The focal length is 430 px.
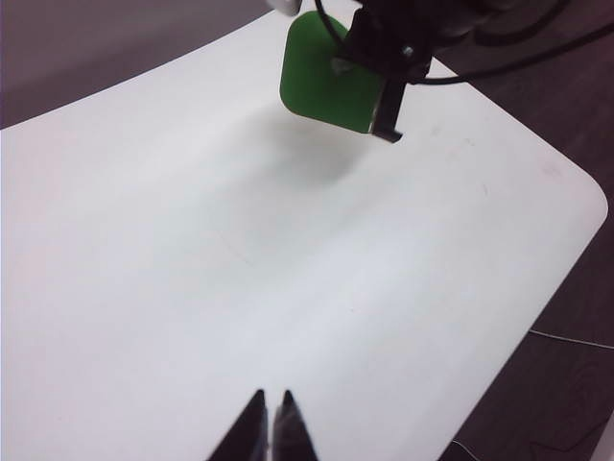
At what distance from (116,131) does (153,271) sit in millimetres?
149

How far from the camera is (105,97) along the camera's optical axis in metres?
0.418

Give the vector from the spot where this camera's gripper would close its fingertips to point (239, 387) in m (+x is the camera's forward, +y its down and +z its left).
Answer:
(0.211, 0.071, 0.044)

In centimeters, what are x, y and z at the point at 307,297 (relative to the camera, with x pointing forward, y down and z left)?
(35.1, 5.3, 0.6)

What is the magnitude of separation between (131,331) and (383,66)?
0.818 feet

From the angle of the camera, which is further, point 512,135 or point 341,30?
point 512,135

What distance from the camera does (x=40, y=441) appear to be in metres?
0.267

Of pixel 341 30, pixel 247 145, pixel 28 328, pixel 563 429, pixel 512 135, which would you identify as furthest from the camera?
pixel 563 429

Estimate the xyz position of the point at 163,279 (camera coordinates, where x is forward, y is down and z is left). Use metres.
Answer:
(0.336, 0.036, 0.117)

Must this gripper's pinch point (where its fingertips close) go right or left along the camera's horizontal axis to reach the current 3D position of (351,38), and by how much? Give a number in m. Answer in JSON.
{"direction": "right", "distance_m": 0.032}

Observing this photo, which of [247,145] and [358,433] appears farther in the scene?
[247,145]

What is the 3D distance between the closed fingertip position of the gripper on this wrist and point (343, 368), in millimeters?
243

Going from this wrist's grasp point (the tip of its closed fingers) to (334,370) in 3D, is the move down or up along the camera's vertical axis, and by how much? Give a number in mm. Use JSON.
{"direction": "down", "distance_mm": 65}

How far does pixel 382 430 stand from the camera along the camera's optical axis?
1.015ft

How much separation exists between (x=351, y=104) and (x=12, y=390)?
31.5cm

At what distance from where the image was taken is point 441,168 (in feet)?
1.500

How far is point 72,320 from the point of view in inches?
12.13

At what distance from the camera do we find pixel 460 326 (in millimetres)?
365

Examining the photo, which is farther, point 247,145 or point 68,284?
point 247,145

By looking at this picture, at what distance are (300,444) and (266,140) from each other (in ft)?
1.234

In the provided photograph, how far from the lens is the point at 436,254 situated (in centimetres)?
39.9

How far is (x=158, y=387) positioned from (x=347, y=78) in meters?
0.268

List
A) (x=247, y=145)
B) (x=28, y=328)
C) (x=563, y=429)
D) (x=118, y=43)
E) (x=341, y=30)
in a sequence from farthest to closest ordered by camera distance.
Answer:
(x=563, y=429) → (x=118, y=43) → (x=247, y=145) → (x=341, y=30) → (x=28, y=328)

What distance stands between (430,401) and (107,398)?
0.226 m

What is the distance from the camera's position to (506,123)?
0.517m

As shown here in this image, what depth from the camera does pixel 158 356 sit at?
306 millimetres

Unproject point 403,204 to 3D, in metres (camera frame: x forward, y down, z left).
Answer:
(0.422, -0.027, -0.086)
